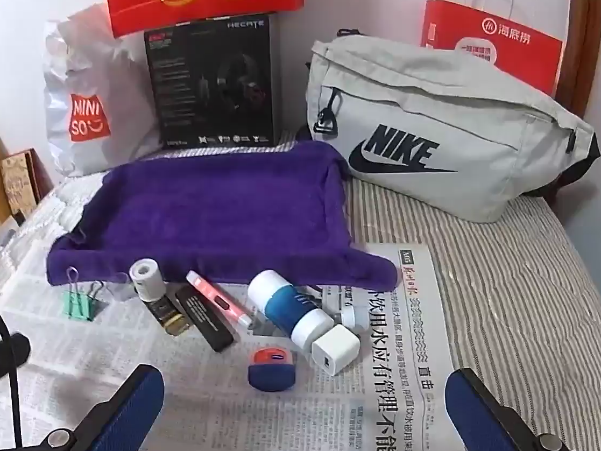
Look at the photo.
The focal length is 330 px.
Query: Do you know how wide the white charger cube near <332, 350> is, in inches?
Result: 1.6 in
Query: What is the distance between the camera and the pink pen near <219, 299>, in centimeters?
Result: 29.3 cm
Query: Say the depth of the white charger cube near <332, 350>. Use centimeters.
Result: 24.6 cm
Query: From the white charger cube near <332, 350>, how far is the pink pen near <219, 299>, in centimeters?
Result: 11.5 cm
